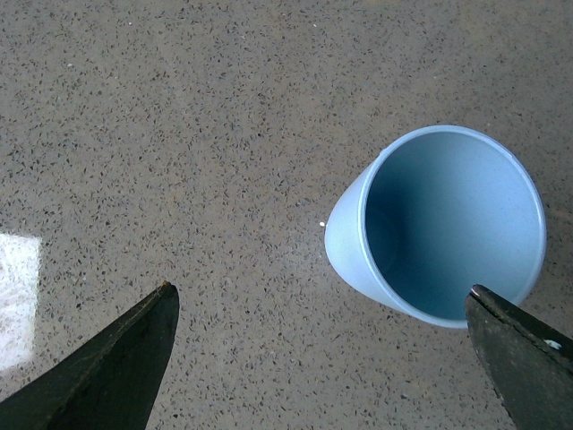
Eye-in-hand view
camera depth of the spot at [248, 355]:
0.215 m
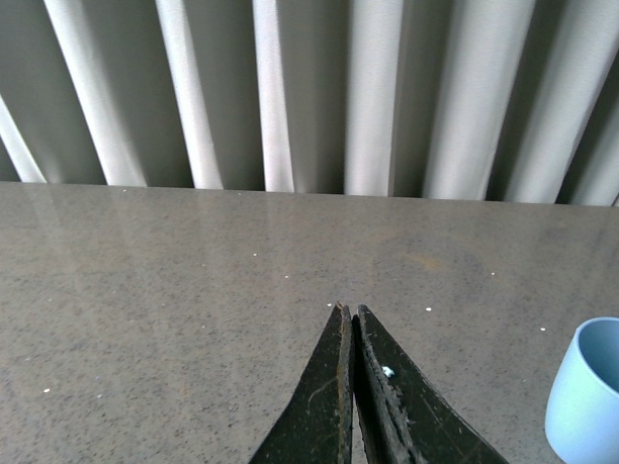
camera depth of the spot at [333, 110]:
0.598 m
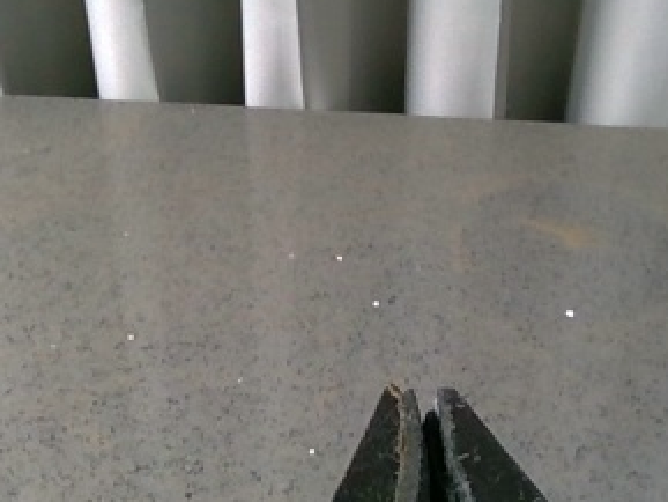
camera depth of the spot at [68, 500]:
0.400 m
